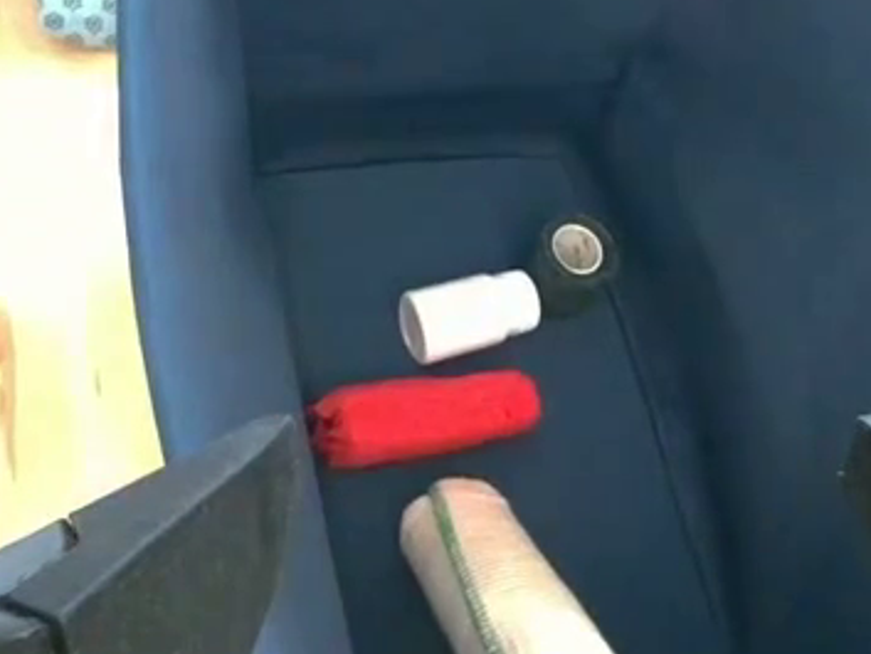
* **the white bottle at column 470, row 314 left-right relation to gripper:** Left.
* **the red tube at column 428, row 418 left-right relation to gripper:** Left.
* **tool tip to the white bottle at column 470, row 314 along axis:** 32.0 cm.
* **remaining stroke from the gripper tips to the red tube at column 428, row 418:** 27.7 cm.
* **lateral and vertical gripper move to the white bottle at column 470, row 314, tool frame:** Left 3.6 cm, down 9.4 cm.
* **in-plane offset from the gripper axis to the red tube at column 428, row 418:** Left 5.6 cm, down 13.5 cm.
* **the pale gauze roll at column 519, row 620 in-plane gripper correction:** Left 0.9 cm, down 17.1 cm.
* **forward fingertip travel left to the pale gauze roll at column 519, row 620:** 16.7 cm.
